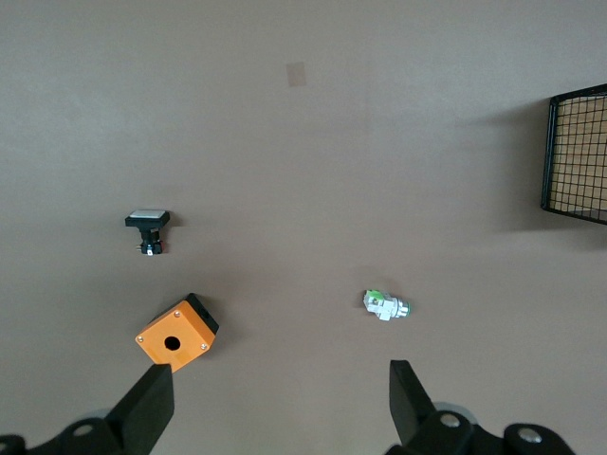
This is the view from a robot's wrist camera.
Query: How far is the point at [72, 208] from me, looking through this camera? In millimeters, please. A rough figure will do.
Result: 520 millimeters
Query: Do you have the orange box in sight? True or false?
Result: true
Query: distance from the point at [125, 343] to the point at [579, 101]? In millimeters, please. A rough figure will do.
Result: 733 millimeters
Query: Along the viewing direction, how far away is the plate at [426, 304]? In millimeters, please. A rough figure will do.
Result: not in the image
